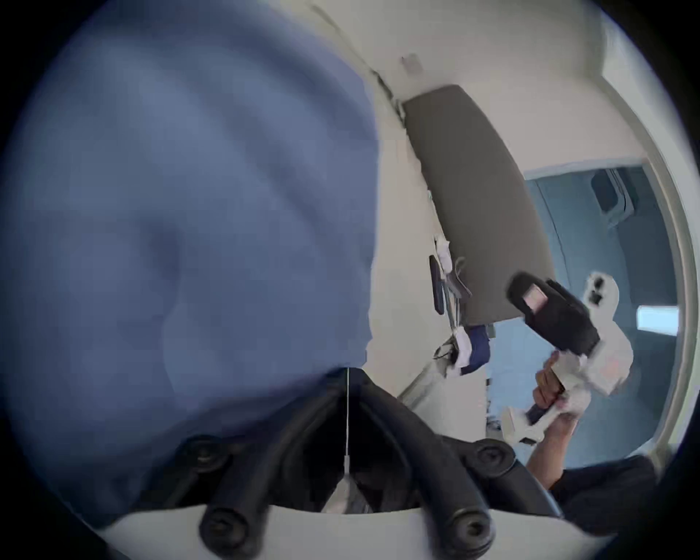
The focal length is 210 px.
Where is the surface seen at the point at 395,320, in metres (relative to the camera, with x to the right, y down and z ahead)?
(0.059, 0.052, 0.269)

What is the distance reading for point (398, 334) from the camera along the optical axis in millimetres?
267

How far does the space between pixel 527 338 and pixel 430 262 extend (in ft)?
9.546

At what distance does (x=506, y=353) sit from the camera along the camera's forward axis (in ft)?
7.451

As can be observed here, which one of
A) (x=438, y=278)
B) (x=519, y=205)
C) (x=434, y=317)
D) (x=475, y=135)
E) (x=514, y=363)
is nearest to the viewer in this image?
(x=434, y=317)

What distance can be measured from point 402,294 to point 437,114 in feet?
4.395

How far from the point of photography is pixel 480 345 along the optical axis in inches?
30.05

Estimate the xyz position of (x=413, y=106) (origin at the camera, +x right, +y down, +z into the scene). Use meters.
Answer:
(0.436, -1.207, 1.058)

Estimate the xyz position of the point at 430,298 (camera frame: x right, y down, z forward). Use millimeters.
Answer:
(183, 41, 449)

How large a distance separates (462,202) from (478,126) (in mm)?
535

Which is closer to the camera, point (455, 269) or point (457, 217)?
point (455, 269)

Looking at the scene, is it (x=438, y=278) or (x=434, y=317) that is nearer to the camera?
(x=434, y=317)

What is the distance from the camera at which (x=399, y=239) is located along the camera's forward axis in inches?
13.47

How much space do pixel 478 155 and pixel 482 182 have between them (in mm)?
170

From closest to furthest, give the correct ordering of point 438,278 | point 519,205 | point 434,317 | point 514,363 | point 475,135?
point 434,317
point 438,278
point 519,205
point 475,135
point 514,363

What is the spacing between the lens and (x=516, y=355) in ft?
7.143

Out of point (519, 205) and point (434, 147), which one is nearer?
point (519, 205)

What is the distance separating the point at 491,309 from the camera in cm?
73.9

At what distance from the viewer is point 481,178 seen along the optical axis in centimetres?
80.5

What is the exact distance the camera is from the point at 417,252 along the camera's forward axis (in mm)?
431

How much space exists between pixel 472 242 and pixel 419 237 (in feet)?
1.691

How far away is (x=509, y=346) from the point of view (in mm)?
2263

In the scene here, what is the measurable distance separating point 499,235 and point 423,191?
39.5 centimetres
